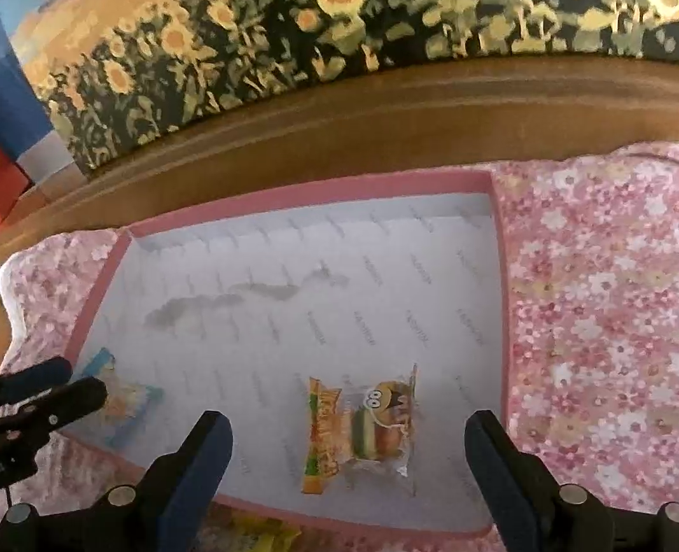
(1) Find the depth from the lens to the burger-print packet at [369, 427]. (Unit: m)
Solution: ~0.14 m
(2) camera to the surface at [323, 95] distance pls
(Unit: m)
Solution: ~0.22 m
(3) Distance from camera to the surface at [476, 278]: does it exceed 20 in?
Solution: No
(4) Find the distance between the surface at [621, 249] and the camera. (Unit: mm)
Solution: ~163 mm
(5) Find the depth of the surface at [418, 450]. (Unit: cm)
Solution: ~15 cm
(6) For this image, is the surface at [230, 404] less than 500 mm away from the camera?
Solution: Yes
